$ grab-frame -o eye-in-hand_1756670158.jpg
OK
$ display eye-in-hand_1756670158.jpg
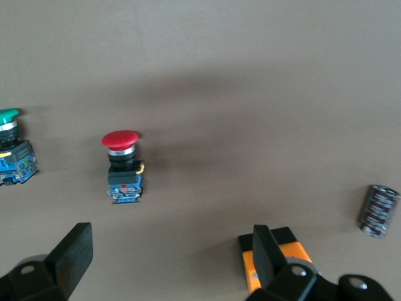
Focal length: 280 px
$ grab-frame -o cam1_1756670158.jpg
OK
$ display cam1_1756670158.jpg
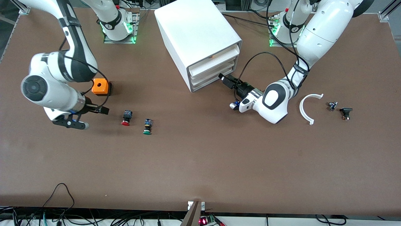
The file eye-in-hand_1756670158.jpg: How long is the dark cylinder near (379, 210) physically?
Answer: 6.6 centimetres.
